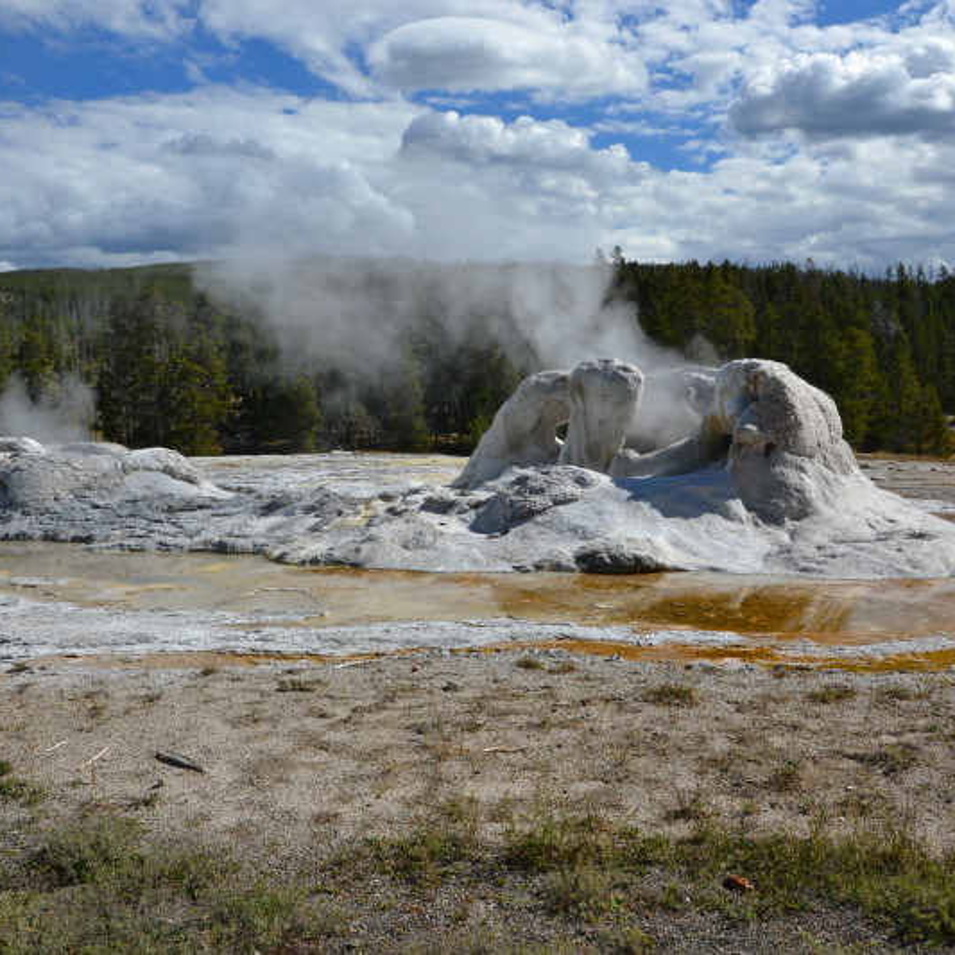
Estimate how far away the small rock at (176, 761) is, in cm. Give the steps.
Edges: (154, 753), (204, 770)
Physical size ≈ 30.7 cm
Apparent size = √((204 - 154)² + (770 - 753)²) = 53 px
Focal length ≈ 1060 px
Depth = focal length × physical size / apparent size = 1060 × 30.7 / 53 = 614.0 cm
